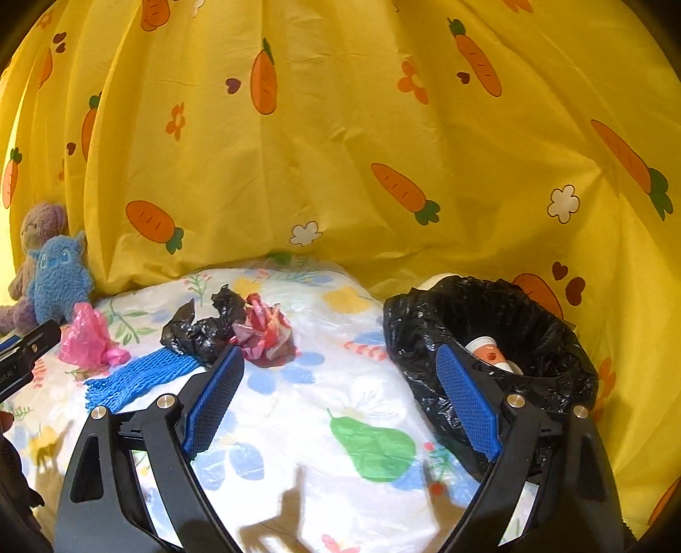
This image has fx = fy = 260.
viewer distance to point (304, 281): 491 millimeters.
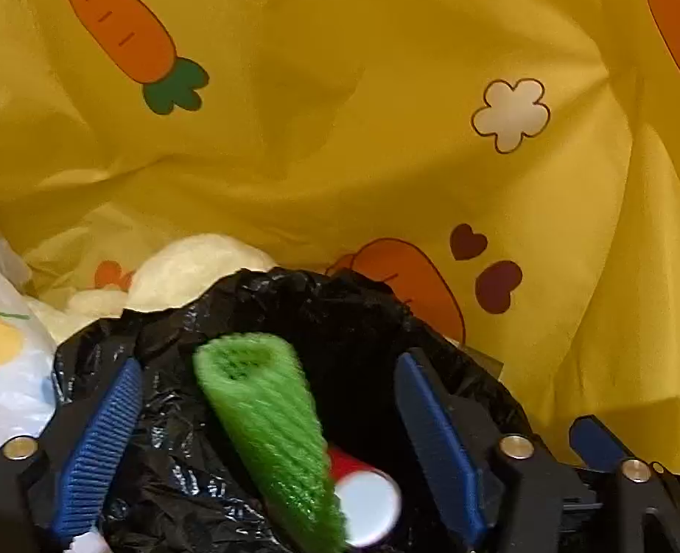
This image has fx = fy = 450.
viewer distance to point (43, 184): 349 millimeters.
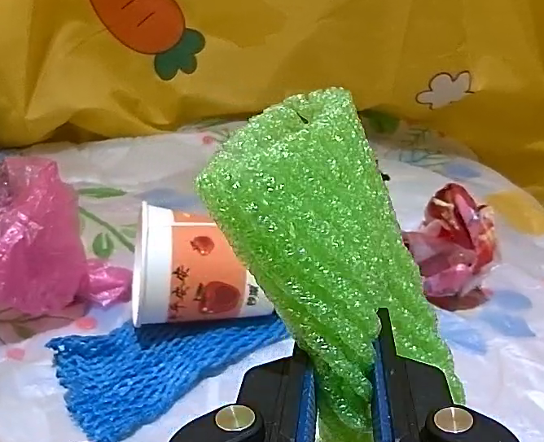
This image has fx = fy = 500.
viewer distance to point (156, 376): 255 millimeters.
